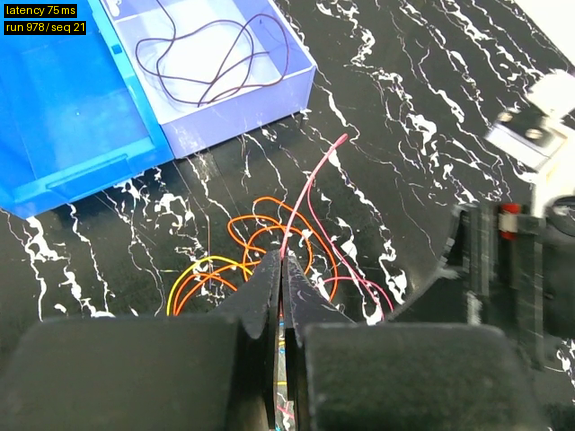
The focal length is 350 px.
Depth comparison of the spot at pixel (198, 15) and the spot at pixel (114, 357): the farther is the spot at pixel (198, 15).
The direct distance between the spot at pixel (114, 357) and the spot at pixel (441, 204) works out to 0.412 meters.
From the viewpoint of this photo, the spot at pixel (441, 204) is 0.396 meters away.
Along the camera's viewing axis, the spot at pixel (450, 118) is 0.438 meters out.
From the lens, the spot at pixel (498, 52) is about 0.484 meters away.
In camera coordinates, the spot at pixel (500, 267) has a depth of 0.193 meters.
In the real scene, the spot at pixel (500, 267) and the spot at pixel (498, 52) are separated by 0.427 meters, point to point.
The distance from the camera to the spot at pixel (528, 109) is 0.196 meters.
